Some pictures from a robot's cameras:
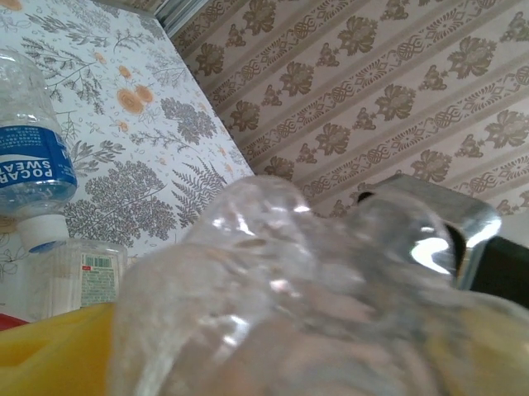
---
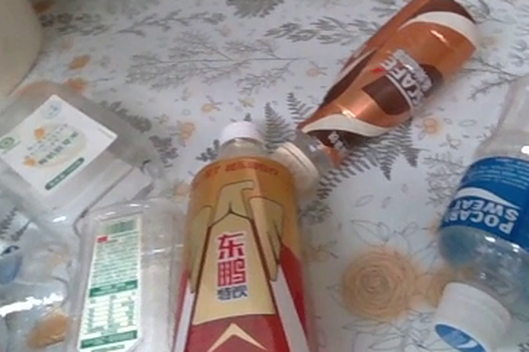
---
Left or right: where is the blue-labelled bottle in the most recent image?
right
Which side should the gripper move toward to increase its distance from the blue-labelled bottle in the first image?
right
